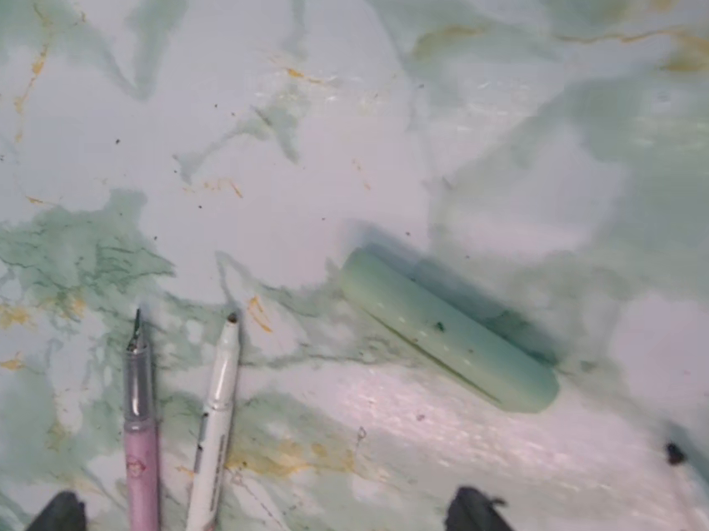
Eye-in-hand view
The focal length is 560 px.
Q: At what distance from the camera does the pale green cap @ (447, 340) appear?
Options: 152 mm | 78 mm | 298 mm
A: 152 mm
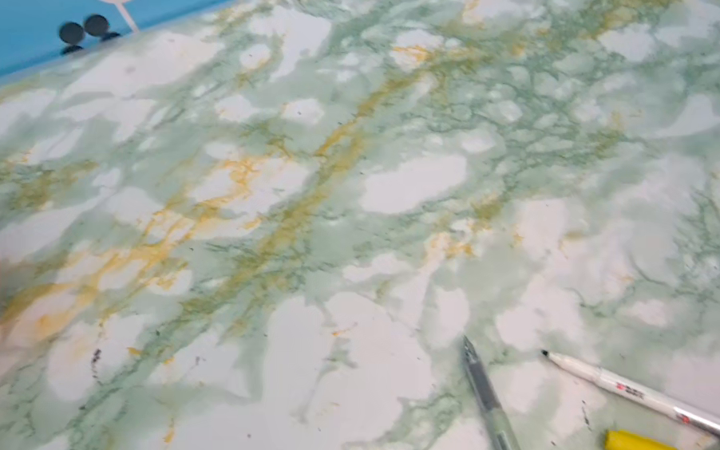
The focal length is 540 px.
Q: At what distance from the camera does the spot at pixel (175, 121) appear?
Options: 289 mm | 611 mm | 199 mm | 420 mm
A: 420 mm
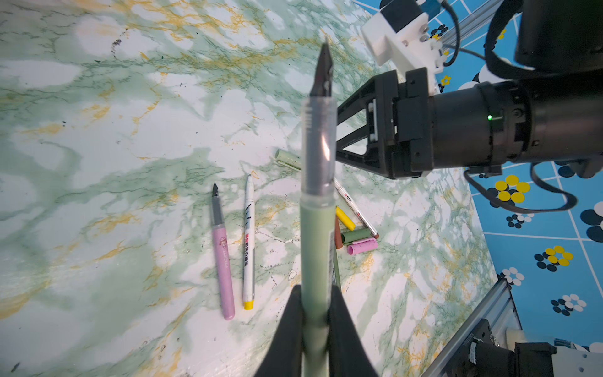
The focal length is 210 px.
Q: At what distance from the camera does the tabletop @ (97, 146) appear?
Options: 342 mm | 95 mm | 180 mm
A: 180 mm
